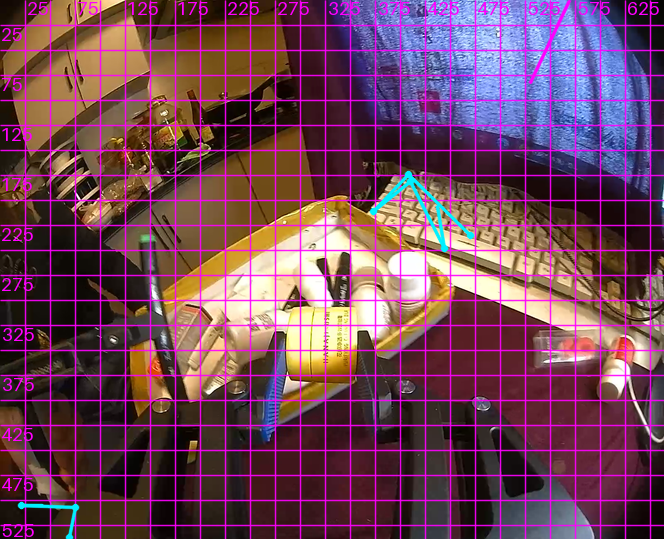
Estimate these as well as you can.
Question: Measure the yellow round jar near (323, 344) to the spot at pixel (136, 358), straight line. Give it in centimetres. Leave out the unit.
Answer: 22.7

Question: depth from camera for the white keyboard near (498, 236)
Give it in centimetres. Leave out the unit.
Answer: 21.7

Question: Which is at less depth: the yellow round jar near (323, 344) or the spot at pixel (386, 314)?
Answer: yellow round jar near (323, 344)

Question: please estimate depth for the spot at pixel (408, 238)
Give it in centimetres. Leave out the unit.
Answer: 26.7

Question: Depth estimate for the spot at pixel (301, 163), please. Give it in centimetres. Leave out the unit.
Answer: 106.0

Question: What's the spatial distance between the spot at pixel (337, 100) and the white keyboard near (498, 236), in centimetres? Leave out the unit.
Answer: 23.8

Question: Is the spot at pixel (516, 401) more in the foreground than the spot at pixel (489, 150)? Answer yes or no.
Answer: yes

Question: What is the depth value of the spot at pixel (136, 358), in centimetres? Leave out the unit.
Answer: 20.8

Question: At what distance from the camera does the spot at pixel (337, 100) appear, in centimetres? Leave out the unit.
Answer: 25.3

